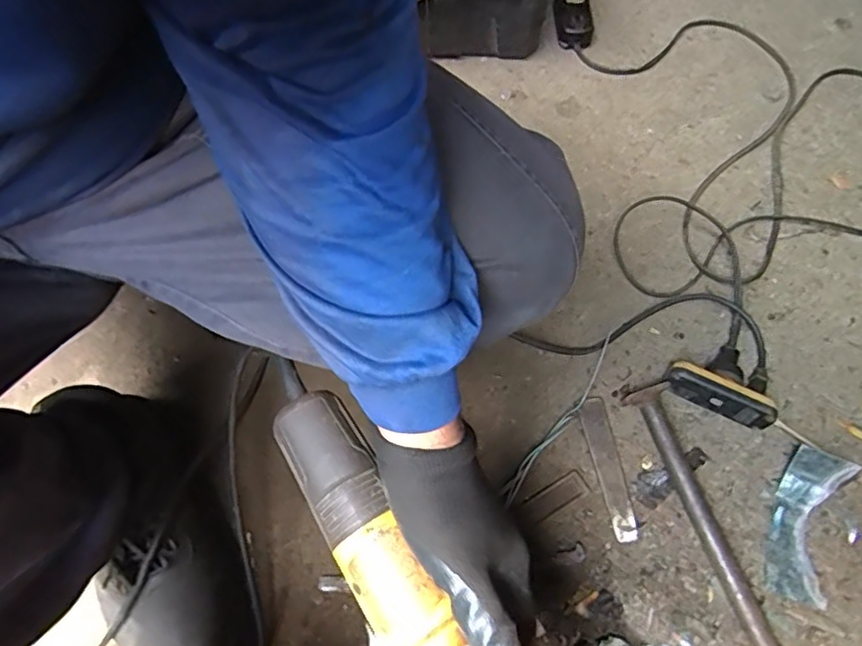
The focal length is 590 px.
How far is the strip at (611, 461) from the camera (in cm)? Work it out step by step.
Opposite edges: (588, 399), (629, 543)
True size ≈ 15.6 cm
Apparent size = √((629 − 588)² + (543 − 399)²) = 150 px
Distance = focal length × true size ÷ apparent size = 590 × 15.6 ÷ 150 = 61.4 cm
